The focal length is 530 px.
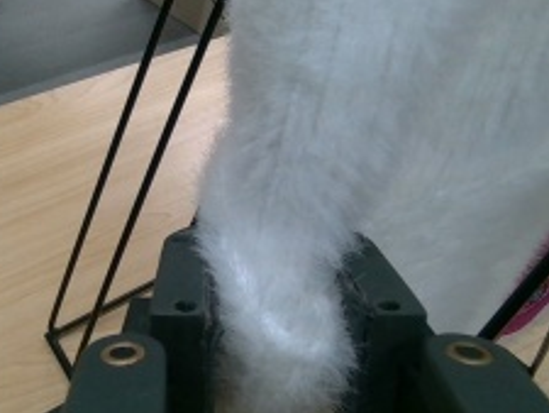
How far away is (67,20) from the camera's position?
1830 millimetres

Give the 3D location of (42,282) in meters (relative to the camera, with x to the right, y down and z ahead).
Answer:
(-0.133, 0.043, 0.287)

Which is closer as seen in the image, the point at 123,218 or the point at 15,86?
the point at 123,218

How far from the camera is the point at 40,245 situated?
12.05 inches

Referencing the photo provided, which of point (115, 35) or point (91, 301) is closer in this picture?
point (91, 301)

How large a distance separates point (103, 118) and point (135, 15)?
1649 mm

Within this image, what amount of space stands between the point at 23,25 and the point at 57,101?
63.57 inches

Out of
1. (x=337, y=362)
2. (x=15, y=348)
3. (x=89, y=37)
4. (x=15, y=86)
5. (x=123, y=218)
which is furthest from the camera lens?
(x=89, y=37)

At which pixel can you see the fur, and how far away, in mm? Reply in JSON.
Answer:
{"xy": [276, 338], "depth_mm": 78}

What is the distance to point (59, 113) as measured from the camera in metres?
0.41

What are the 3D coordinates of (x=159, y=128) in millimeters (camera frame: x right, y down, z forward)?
(-89, -60, 405)

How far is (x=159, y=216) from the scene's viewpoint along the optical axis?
1.100 ft

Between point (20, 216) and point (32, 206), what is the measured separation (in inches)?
0.42

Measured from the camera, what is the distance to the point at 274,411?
85 millimetres

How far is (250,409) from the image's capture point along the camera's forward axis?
3.40 inches

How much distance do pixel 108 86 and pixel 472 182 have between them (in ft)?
1.28

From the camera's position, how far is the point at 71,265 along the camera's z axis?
249mm

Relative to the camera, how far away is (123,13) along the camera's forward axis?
1908 millimetres
